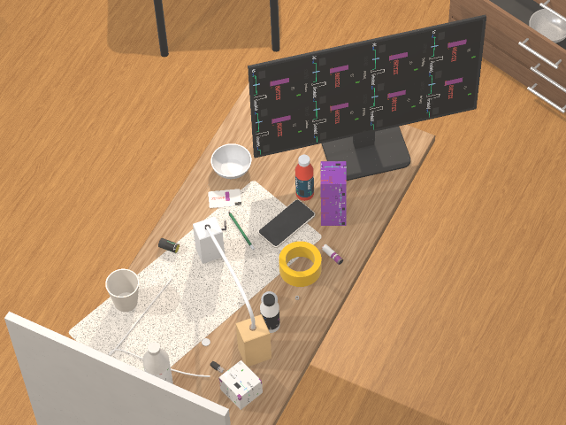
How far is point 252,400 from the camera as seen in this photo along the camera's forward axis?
428.8cm

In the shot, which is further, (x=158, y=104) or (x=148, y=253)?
(x=158, y=104)

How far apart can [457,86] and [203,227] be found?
773 millimetres

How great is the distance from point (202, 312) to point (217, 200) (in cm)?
35.0

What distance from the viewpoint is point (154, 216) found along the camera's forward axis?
551.8 centimetres

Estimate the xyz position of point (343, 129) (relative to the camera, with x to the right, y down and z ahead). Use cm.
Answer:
(16.1, -22.0, 459.7)

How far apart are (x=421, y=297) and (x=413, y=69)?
42.30 inches

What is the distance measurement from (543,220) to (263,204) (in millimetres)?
1226

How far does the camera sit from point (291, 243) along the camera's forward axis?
14.729ft

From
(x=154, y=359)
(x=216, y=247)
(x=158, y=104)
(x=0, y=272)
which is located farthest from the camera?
(x=158, y=104)

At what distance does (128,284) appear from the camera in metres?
4.444

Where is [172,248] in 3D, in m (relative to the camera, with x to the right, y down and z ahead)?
(-0.288, 0.094, 4.520)

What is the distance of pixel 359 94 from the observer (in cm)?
448.7

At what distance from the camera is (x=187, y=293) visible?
14.658 ft

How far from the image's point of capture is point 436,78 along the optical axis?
4.515m

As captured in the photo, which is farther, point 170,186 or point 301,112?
point 170,186

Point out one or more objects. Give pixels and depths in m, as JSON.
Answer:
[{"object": "card", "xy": [225, 198], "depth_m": 4.630}]

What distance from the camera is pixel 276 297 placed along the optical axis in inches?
173.91
